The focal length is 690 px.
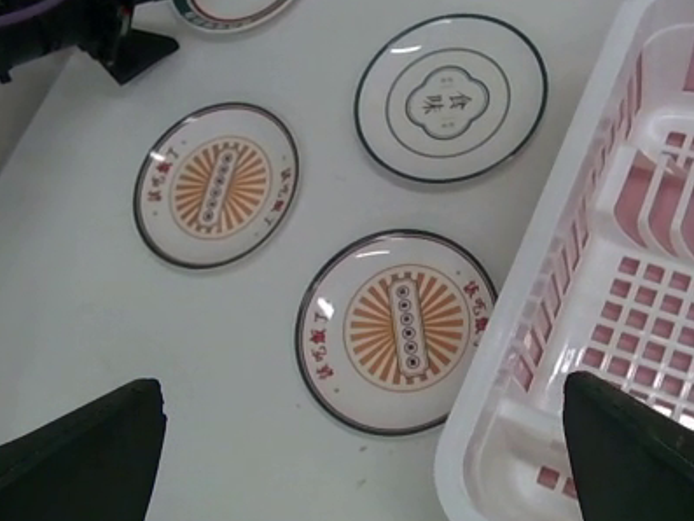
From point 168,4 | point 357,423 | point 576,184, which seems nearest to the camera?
point 576,184

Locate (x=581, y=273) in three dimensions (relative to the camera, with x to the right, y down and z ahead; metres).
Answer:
(0.185, 0.010, 0.536)

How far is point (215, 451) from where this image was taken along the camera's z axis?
0.61 metres

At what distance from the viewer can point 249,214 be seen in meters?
0.68

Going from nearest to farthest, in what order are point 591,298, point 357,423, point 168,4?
point 591,298 → point 357,423 → point 168,4

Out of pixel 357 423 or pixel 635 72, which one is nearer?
pixel 635 72

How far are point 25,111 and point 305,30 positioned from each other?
0.35 meters

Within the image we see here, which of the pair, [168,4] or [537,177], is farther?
[168,4]

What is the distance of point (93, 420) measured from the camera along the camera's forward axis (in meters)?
0.12

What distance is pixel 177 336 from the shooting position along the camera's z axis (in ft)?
2.16

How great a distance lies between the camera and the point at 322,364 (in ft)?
1.95

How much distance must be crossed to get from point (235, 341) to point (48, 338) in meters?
0.21

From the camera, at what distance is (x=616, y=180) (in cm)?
51.4

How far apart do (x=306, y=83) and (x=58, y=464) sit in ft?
2.13

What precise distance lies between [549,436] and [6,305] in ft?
1.90

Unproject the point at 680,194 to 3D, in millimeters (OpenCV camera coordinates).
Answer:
(265, -52, 535)

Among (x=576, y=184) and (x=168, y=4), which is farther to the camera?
(x=168, y=4)

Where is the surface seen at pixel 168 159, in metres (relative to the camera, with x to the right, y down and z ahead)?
(-0.182, -0.102, 0.727)

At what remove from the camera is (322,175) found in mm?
671

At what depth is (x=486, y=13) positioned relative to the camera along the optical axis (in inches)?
26.73

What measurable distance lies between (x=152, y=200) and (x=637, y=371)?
0.49 metres

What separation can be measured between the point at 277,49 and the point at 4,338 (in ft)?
1.35

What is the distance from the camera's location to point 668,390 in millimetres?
494
